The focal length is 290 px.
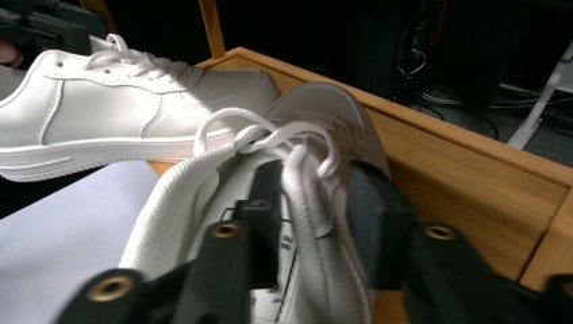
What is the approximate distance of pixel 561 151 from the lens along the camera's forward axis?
1482 mm

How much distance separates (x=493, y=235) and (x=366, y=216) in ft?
0.523

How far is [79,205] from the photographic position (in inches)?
20.28

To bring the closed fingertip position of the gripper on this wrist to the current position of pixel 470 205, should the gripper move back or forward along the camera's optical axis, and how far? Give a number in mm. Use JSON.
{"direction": "forward", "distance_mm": 98}

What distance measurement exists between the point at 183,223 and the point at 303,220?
0.060 metres

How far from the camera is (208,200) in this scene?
150 millimetres

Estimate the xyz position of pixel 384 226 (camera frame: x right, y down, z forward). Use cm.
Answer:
(2.6, 1.7, 7.6)

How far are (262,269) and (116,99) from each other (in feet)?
0.735

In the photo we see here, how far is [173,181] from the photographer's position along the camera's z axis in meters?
0.118

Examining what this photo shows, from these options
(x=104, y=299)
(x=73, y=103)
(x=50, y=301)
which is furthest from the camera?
(x=50, y=301)

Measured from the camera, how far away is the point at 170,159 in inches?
10.49

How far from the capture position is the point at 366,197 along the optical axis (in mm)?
87

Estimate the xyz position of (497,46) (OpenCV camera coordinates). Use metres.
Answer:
(0.980, -0.533, 1.347)

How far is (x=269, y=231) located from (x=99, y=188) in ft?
1.889

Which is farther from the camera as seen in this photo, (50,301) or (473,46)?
(473,46)

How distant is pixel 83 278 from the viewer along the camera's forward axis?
41.0 cm

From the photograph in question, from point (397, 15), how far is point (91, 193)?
150.0 cm

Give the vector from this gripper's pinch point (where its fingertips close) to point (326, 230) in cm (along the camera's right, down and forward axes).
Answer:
(0.4, 1.6, -1.7)

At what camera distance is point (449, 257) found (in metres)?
0.063

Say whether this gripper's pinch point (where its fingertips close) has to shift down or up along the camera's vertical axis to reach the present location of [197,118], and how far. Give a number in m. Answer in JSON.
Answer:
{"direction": "up", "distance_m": 0.044}

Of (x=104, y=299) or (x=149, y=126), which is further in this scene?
(x=149, y=126)

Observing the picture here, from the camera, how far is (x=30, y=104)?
23.0 cm

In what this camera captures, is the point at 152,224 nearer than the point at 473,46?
Yes

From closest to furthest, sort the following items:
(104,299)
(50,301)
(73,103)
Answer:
(104,299), (73,103), (50,301)

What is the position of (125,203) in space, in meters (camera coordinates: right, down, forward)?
(-0.279, 0.072, 0.506)

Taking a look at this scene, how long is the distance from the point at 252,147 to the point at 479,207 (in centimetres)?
16.9

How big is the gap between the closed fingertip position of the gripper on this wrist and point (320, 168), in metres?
0.010
